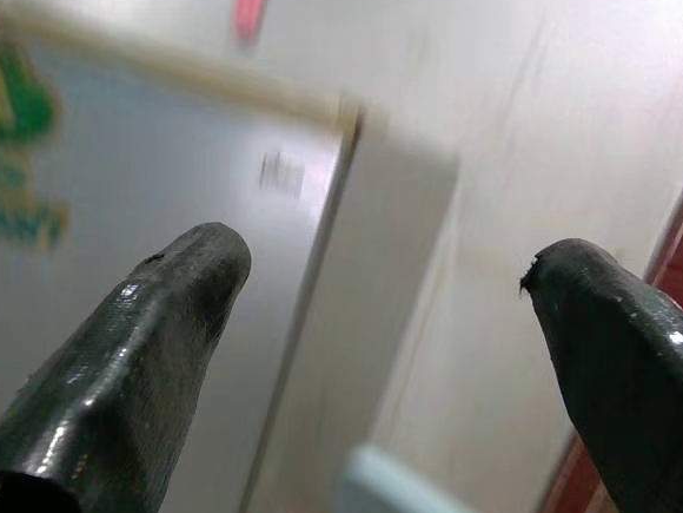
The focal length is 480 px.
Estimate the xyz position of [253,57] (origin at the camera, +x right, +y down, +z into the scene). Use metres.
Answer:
(-0.183, -0.414, 0.969)

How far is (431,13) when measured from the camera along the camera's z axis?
2.636 feet

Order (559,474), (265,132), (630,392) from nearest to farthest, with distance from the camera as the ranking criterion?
(630,392)
(265,132)
(559,474)

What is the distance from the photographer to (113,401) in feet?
0.190

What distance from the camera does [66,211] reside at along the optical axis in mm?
440

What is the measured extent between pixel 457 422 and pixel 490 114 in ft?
1.781

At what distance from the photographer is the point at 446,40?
0.799 meters

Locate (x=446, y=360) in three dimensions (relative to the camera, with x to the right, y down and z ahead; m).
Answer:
(0.191, 0.187, 0.863)

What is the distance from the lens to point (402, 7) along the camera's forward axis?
0.820m

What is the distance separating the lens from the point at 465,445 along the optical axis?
855 millimetres

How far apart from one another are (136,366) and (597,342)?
0.069 metres

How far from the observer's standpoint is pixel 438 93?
32.03 inches

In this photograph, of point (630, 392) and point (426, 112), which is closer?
point (630, 392)

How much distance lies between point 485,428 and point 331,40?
759mm

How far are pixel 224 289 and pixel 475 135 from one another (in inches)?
30.84

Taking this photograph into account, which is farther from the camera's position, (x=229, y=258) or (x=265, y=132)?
(x=265, y=132)

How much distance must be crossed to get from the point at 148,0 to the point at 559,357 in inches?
39.50

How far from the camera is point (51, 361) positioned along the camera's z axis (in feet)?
0.199

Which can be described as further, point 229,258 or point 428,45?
point 428,45

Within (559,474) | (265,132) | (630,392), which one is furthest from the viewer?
(559,474)

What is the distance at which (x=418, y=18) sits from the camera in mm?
812

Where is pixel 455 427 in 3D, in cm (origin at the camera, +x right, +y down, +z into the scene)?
(20.5, 30.8, 86.2)
